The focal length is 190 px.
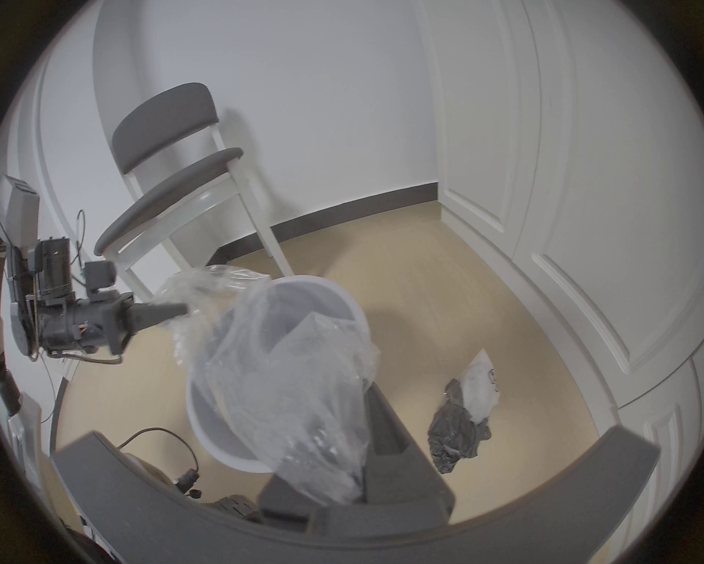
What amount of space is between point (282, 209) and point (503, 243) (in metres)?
0.851

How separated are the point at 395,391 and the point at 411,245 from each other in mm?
479

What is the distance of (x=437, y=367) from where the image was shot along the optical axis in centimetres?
33.8

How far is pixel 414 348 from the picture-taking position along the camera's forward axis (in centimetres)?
38.2

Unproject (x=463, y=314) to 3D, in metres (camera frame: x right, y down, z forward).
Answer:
(0.267, 0.077, 0.407)

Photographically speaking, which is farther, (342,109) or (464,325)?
(342,109)

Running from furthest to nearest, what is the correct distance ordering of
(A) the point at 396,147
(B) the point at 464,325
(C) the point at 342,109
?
(A) the point at 396,147 > (C) the point at 342,109 > (B) the point at 464,325

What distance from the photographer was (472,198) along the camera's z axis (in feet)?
1.506

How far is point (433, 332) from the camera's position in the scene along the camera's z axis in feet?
1.297

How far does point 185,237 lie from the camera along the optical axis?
638 millimetres

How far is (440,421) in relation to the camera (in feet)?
0.700

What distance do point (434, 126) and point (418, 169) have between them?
0.687 ft

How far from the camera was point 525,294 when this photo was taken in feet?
1.159

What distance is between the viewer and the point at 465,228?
1.849 ft

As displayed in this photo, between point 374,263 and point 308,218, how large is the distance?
1.454ft

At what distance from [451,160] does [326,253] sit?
1.797 feet

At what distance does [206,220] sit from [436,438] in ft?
3.706

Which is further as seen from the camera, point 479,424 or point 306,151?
point 306,151

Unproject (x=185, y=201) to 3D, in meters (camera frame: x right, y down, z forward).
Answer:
(-0.323, -0.157, 0.277)

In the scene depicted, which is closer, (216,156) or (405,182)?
(216,156)

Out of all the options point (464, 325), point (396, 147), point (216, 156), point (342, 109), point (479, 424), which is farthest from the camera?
point (396, 147)

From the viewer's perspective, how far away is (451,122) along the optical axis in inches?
16.02

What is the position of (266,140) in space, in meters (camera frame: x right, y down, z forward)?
(-0.337, -0.562, 0.606)
